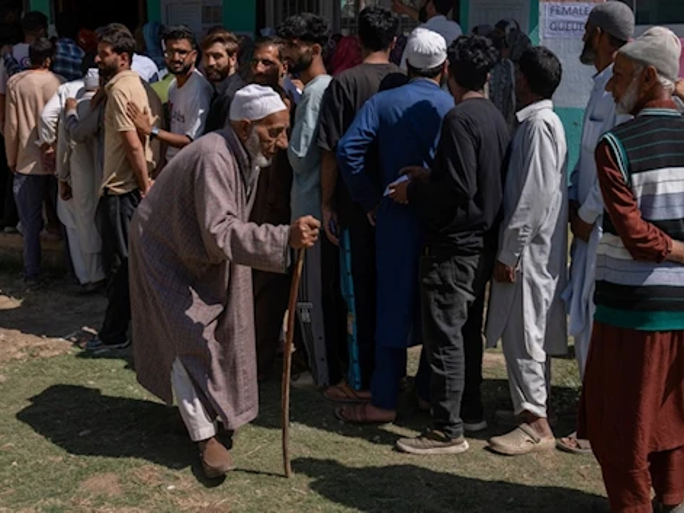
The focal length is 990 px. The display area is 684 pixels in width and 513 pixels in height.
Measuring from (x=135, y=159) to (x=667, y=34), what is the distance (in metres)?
3.31

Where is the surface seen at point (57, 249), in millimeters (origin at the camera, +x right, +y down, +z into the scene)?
(-2273, -58, 7936)

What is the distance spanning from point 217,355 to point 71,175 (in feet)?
9.61

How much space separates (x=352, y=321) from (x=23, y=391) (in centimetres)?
187

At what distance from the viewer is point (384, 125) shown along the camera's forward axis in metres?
4.77

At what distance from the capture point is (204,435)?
4.34 meters

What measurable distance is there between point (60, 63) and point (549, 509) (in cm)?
522

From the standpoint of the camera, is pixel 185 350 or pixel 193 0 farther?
pixel 193 0

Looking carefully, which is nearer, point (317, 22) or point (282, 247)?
point (282, 247)

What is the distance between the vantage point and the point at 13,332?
21.7ft

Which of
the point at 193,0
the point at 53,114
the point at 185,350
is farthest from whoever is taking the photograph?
the point at 193,0

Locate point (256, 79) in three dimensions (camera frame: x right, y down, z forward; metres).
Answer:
(-0.47, -0.98, 5.50)

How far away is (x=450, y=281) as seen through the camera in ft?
14.8

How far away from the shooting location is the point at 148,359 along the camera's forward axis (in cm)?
457

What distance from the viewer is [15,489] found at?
425 cm

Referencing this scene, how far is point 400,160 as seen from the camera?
480 cm

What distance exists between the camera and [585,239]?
467 cm

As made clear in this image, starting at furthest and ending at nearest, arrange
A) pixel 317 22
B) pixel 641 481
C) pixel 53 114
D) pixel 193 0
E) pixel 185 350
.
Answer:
pixel 193 0 > pixel 53 114 > pixel 317 22 > pixel 185 350 > pixel 641 481

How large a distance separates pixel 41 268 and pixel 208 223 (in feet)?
14.1

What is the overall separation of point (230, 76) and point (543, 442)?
2957mm

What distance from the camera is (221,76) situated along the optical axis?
6.23 m

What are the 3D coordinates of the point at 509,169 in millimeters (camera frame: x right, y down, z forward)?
(771, -402, 4587)
